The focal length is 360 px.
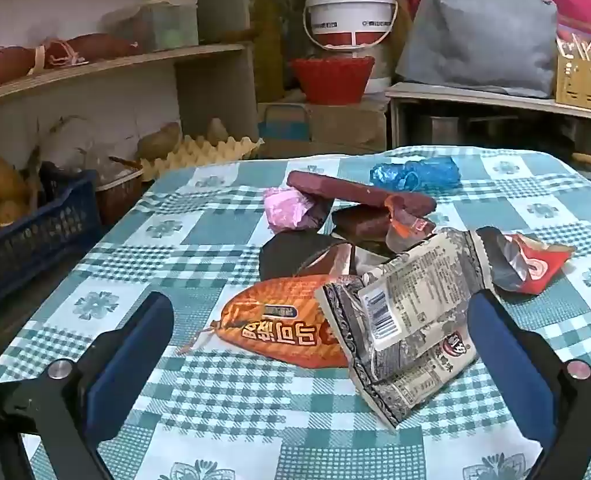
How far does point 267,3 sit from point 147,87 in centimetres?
45.4

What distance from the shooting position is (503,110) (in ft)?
2.94

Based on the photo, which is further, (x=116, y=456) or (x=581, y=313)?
(x=581, y=313)

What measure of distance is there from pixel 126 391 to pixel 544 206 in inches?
19.00

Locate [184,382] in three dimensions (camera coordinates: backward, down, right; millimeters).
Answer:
(-228, 101, -78)

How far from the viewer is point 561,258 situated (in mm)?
259

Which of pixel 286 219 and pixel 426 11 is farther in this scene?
pixel 426 11

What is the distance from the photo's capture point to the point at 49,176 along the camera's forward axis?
58.5 centimetres

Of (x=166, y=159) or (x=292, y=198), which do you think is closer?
(x=292, y=198)

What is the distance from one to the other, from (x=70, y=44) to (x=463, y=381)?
0.73 m

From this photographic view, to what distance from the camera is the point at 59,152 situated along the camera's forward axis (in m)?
0.63

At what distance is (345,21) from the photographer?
0.94 meters

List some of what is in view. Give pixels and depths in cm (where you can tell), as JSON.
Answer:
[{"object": "grey printed wrapper", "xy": [406, 318], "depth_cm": 19.7}, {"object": "checked tablecloth", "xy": [319, 464], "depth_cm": 17.1}, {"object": "white bucket", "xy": [351, 15], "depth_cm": 92.7}, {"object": "red wrapper", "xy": [533, 269]}, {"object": "long maroon wrapper", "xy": [359, 191], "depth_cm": 27.4}, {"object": "orange wrapper", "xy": [284, 336], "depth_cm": 22.7}]

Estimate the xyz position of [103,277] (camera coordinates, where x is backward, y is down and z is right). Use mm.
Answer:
(-342, 45, -204)

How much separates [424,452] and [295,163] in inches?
18.49

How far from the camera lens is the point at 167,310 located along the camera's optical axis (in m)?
0.10

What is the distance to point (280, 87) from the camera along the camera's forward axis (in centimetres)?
105.7

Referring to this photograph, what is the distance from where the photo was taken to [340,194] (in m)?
0.27
